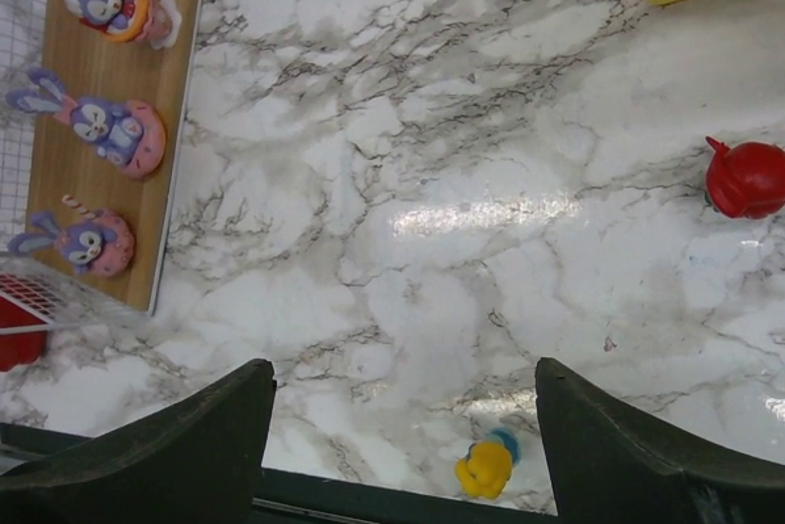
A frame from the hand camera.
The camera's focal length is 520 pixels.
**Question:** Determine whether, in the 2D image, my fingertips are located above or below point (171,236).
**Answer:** below

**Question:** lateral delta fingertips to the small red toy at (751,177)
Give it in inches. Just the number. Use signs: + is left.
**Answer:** -6

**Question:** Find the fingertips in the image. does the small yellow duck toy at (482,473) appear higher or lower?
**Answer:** lower

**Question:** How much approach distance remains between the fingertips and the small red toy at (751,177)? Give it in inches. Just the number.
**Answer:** 4

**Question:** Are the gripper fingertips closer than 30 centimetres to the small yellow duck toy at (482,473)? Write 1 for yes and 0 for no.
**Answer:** 1

